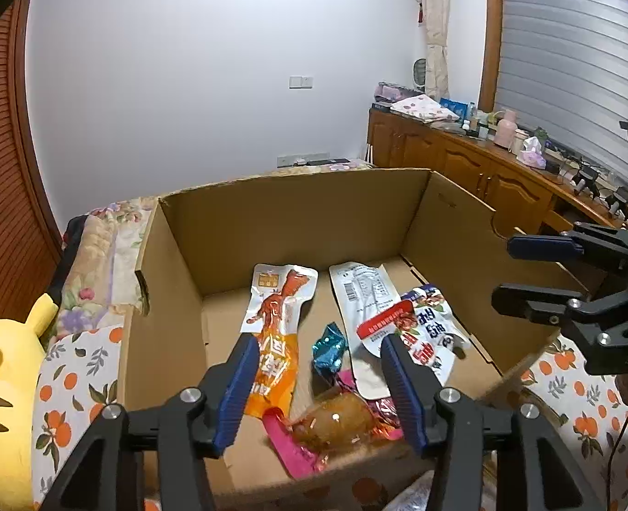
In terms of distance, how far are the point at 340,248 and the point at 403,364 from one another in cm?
24.3

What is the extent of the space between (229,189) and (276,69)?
1.80 m

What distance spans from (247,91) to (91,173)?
47.21 inches

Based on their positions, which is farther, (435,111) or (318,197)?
(435,111)

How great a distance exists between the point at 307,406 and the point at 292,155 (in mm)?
2031

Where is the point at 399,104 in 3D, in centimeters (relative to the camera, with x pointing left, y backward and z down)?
(-56.8, -167.0, -103.3)

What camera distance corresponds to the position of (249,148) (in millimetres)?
1866

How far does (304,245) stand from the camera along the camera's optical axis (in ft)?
1.02

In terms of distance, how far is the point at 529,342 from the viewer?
0.19m

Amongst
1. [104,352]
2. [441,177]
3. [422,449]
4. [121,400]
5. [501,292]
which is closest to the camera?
[422,449]

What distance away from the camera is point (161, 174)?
168.6 cm

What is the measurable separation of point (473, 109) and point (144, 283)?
2042 millimetres

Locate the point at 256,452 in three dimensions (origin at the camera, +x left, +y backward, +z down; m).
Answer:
(0.044, -0.170, 0.145)

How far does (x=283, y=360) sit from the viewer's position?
0.22 meters

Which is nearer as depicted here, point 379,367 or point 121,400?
point 121,400

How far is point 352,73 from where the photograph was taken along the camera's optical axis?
178.8 centimetres

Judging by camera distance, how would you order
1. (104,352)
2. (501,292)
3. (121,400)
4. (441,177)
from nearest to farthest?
(121,400), (501,292), (104,352), (441,177)

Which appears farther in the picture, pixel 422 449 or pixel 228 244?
pixel 228 244

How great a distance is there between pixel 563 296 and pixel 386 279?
208 millimetres

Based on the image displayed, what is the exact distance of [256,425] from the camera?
188mm

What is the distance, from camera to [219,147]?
1.77m

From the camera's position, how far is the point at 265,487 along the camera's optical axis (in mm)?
67

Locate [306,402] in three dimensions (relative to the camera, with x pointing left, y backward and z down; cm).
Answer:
(0.6, -20.7, 11.8)
